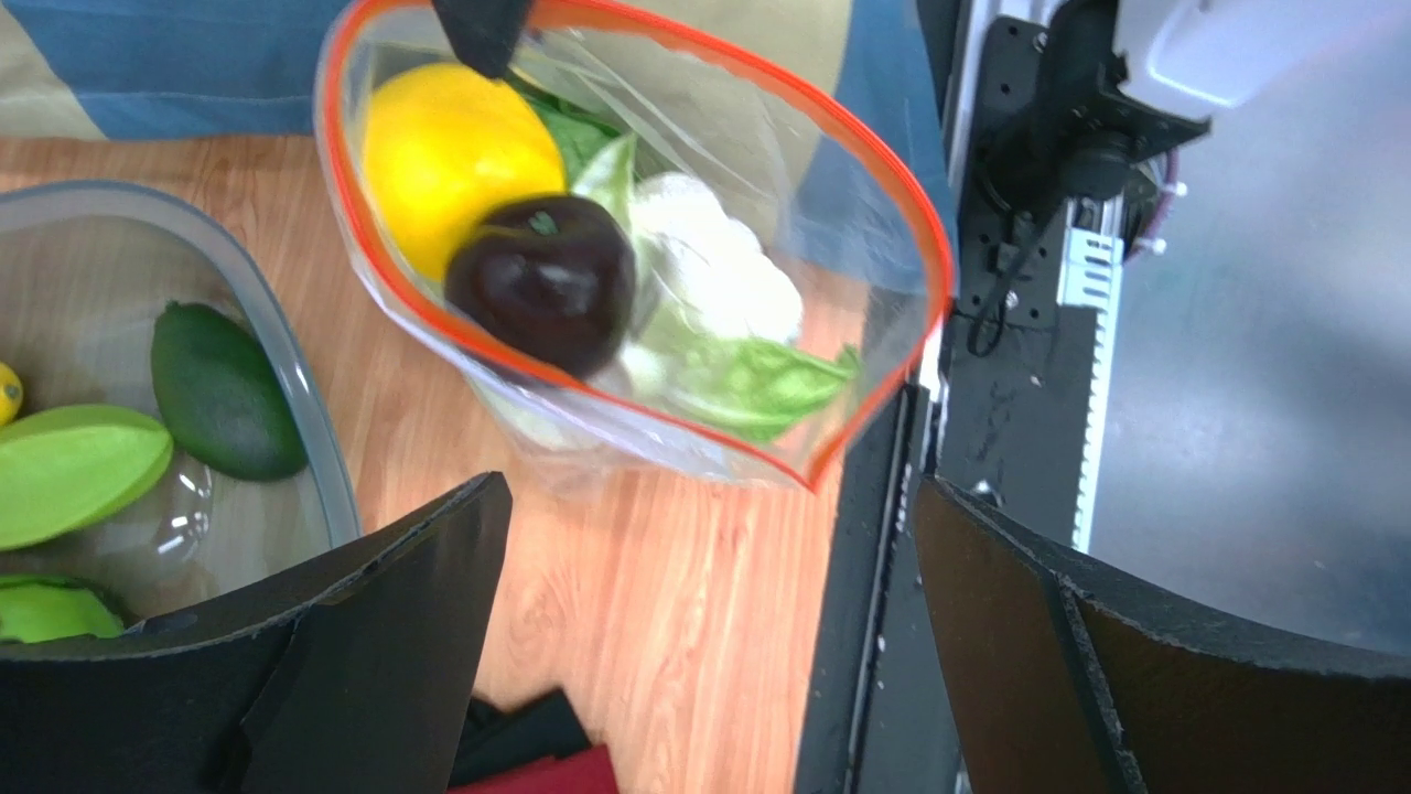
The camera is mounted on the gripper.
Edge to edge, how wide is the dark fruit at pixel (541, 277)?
5.7 cm

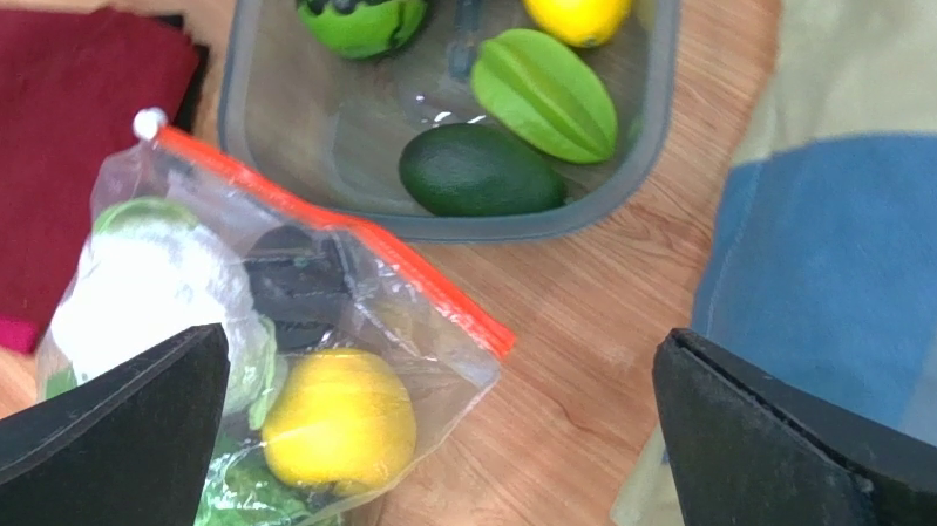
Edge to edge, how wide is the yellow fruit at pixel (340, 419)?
7.6 cm

